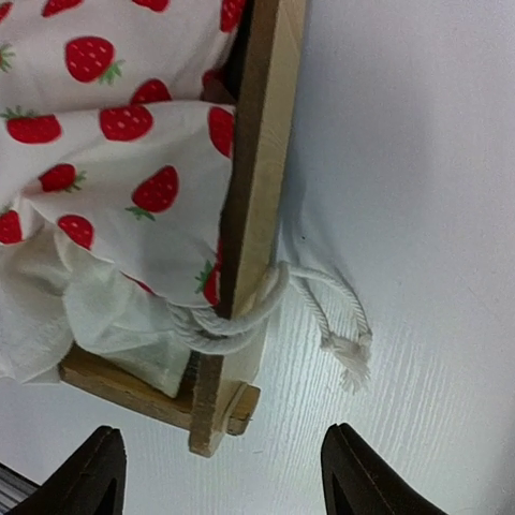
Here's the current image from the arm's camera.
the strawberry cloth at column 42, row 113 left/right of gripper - left
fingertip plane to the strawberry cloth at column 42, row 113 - 5.4 centimetres
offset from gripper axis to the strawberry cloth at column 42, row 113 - left: 5.8 centimetres, then up: 8.4 centimetres
